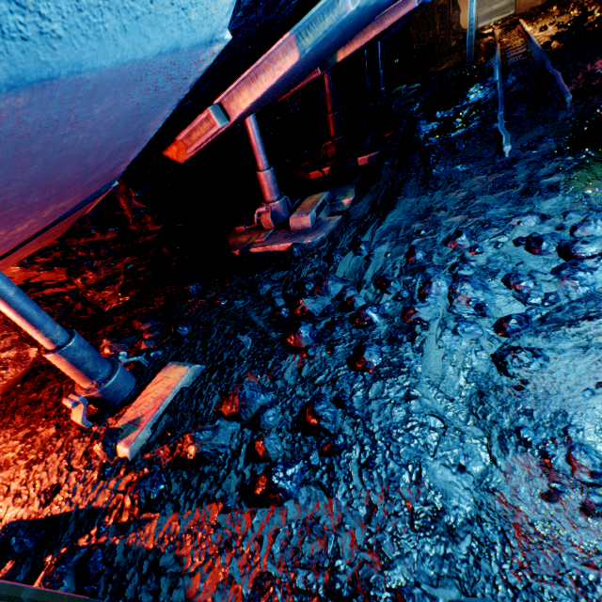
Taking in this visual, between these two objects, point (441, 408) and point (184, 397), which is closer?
point (441, 408)

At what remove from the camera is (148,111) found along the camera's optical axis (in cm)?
130

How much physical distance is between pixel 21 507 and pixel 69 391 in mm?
1159

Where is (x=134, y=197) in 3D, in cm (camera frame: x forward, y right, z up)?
(489, -271, 169)

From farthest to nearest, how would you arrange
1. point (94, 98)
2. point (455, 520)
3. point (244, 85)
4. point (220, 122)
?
point (220, 122) → point (244, 85) → point (455, 520) → point (94, 98)

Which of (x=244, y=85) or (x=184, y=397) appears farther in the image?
(x=244, y=85)

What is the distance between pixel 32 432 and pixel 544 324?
171 inches

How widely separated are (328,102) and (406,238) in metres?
4.30

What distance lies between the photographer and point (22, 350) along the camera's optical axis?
3.82m

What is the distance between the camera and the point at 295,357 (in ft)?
7.99

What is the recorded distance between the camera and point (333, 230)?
163 inches

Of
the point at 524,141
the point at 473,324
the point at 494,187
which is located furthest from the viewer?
the point at 524,141

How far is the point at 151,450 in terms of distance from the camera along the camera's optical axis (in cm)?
213

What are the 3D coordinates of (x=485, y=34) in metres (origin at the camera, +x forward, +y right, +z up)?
(14.12, 8.67, 12.51)

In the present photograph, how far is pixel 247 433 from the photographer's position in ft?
6.57

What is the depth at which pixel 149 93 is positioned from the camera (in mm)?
1146

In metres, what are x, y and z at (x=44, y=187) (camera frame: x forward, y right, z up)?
(1.29, -1.10, 0.48)

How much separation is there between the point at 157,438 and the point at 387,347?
1.82 m

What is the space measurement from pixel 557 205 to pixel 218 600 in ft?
13.1

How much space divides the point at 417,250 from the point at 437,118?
18.0 feet

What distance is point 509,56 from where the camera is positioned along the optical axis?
8.86 m

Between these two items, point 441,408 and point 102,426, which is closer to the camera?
point 441,408

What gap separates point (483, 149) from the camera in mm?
4520
